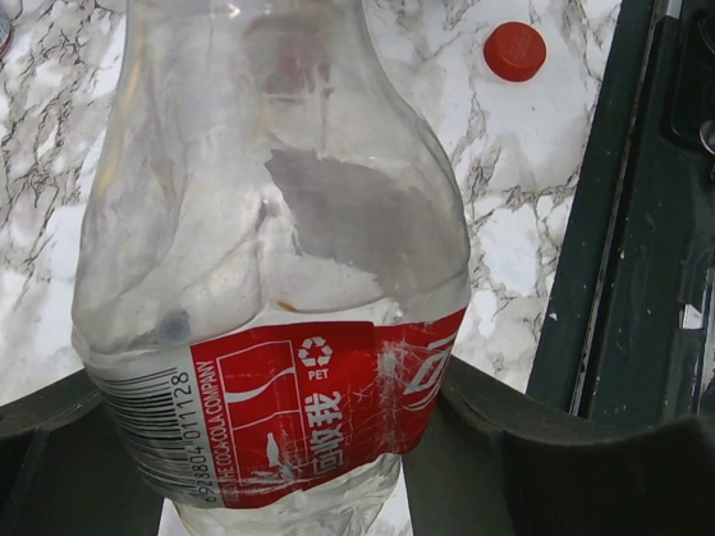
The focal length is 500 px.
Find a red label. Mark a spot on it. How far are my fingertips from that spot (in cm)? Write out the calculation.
Where the fingertips would meet: pixel (287, 327), depth ≈ 14.9 cm
Red label: pixel (303, 402), depth ≈ 7.6 cm
Ahead = object depth − fingertip depth = 7.6 − 14.9 = -7.3 cm
Right of the fingertips ≈ 0.6 cm
Down from the fingertips ≈ 0.2 cm
Distance = √(ahead² + right² + down²) = √((-7.3)² + 0.6² + 0.2²) = 7.3 cm
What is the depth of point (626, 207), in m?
0.32
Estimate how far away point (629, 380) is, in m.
0.29
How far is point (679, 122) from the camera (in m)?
0.34
